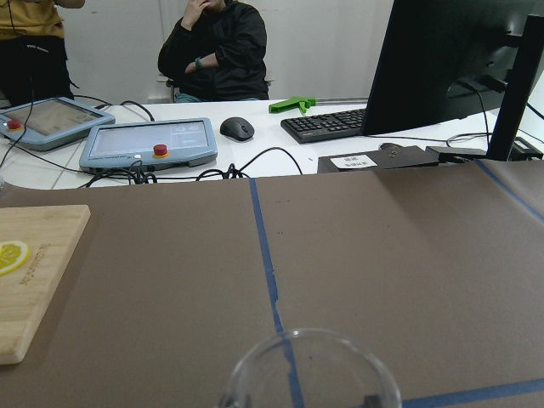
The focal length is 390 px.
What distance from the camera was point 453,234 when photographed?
52.4 cm

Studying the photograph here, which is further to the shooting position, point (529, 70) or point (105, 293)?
point (529, 70)

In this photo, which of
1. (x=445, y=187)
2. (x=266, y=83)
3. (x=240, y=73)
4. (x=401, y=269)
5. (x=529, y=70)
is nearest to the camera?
(x=401, y=269)

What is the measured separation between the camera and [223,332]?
384mm

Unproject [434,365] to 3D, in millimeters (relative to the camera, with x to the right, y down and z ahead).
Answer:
(147, 148, 358)

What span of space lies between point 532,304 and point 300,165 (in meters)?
0.565

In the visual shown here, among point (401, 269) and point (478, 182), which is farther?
point (478, 182)

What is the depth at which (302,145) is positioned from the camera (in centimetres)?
99.2

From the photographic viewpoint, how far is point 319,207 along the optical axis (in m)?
0.571

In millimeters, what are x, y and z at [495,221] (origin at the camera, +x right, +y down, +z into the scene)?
(311, 26, 551)

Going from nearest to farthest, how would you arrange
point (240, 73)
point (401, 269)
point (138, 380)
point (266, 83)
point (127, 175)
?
point (138, 380), point (401, 269), point (127, 175), point (240, 73), point (266, 83)

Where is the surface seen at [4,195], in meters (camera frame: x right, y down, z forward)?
(-0.385, -0.010, 0.562)

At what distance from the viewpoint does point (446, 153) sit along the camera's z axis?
845mm

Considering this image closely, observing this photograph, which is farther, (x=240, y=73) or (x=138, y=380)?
(x=240, y=73)

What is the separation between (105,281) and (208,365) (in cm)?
16.5

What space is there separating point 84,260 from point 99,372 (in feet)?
0.532

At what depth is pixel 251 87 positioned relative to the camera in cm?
183.7

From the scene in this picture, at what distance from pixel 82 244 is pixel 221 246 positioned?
174 mm

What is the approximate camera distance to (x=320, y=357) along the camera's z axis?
0.352 meters

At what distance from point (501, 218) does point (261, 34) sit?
159.6cm

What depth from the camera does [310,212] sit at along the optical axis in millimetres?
560

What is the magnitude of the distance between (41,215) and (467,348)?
520 mm

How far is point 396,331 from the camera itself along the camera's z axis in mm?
389
